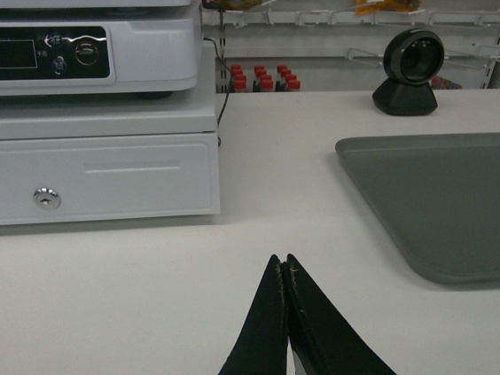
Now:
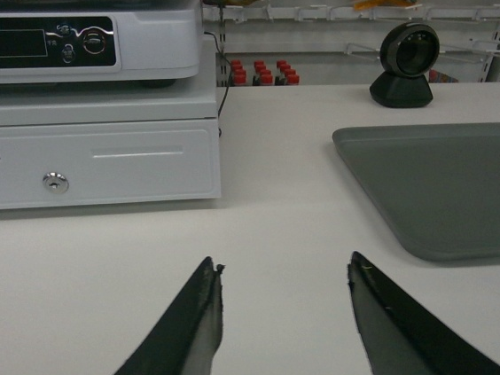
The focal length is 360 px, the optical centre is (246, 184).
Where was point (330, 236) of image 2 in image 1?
[334, 255]
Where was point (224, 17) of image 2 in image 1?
[224, 21]
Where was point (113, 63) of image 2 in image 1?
[106, 75]
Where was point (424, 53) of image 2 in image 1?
[428, 60]
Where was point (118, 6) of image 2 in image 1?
[113, 15]
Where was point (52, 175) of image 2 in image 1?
[44, 190]
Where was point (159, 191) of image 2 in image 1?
[155, 206]
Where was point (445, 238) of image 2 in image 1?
[455, 258]
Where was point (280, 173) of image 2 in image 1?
[282, 185]
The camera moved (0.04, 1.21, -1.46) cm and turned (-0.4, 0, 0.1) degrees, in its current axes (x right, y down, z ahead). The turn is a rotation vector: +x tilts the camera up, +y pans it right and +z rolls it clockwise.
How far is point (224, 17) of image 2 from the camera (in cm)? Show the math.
In image 1: (224, 21)
Lens distortion: small
Without the rotation = (224, 21) rotated by (0.4, 0, -0.1) degrees = (224, 18)
Disparity in y = 18 − 17 = 1 px, too small to triangulate
Depth ≈ 110.0 cm
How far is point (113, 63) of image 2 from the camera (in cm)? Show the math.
In image 1: (106, 75)
Lens distortion: small
Without the rotation = (106, 75) rotated by (0.4, 0, -0.1) degrees = (106, 72)
Disparity in y = 72 − 63 = 9 px, too small to triangulate
Depth ≈ 28.0 cm
